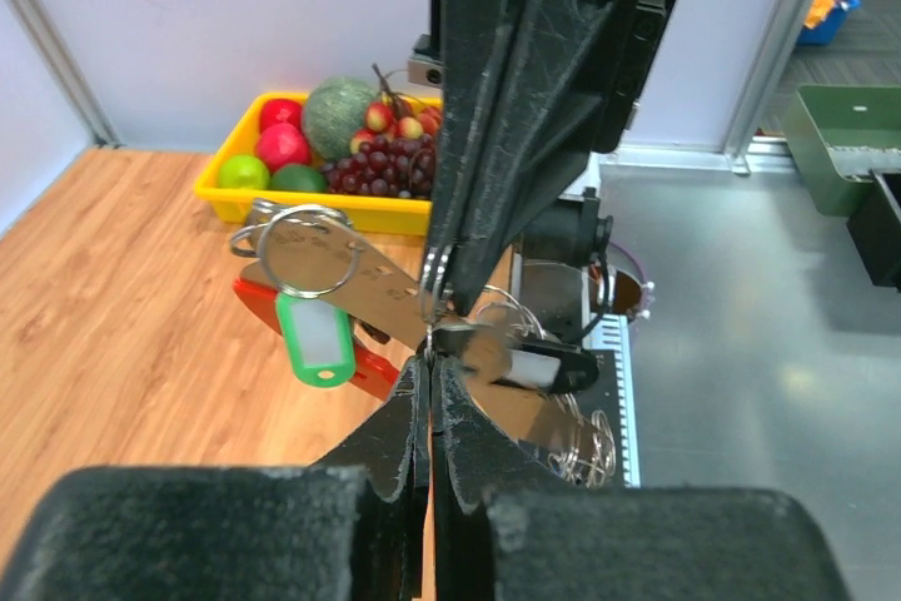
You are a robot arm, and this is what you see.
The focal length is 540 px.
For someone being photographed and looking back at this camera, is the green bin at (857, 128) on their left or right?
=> Left.
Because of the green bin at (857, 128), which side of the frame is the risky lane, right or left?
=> Right.
